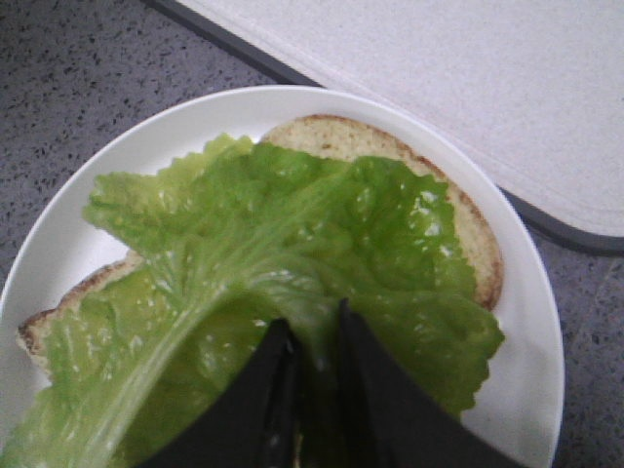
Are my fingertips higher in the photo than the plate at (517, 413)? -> yes
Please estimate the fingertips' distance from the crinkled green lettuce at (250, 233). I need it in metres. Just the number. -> 0.037
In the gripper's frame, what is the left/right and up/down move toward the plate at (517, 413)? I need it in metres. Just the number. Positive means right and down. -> 0.064, 0.042
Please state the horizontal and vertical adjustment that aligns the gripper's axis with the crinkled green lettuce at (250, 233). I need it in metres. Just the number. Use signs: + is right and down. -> -0.019, -0.023
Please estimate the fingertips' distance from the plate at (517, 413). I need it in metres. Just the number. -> 0.081
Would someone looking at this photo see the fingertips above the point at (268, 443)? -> yes
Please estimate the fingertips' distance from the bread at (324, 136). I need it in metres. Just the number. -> 0.091
